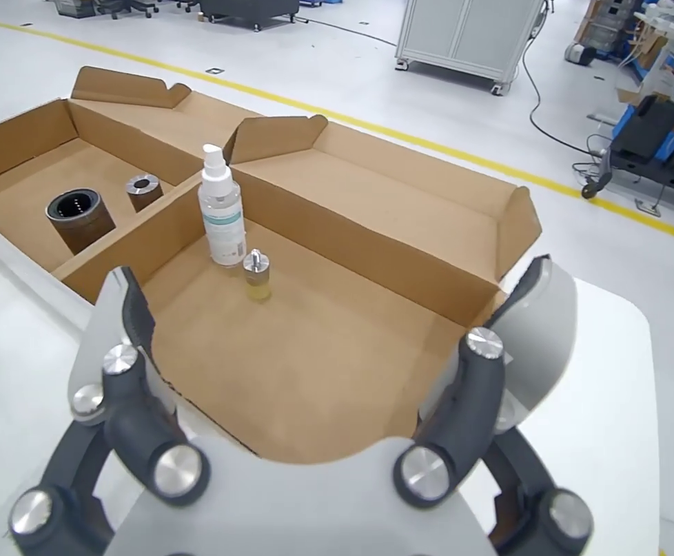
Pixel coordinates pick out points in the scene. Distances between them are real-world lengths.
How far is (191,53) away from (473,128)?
7.834ft

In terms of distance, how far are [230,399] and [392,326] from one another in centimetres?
16.6

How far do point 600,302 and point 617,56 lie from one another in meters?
5.14

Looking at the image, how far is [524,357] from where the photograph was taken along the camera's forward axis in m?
0.09

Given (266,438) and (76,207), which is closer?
(266,438)

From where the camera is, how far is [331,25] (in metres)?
3.73

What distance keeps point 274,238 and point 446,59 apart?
2991 millimetres

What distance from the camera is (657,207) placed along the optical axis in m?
1.68

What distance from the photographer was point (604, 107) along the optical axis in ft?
8.42

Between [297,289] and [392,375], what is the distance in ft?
0.42

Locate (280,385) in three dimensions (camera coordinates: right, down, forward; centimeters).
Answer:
(-5.2, 9.3, 29.5)

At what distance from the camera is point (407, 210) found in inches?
16.11

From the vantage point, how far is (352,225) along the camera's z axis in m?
0.34

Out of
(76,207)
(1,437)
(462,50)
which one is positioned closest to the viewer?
(1,437)

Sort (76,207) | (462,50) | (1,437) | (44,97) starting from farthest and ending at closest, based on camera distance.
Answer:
(462,50)
(44,97)
(76,207)
(1,437)

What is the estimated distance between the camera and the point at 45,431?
9.93 inches

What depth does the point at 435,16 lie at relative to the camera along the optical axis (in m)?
2.41

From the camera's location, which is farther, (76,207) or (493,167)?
(493,167)

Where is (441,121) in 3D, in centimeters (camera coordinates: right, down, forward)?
(67.6, -102.6, 209.6)

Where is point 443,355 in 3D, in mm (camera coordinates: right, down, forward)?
(100, 74, 331)

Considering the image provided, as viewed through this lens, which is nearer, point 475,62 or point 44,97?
point 44,97

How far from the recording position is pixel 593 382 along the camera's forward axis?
1.079ft

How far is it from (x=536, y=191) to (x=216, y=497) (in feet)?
6.39
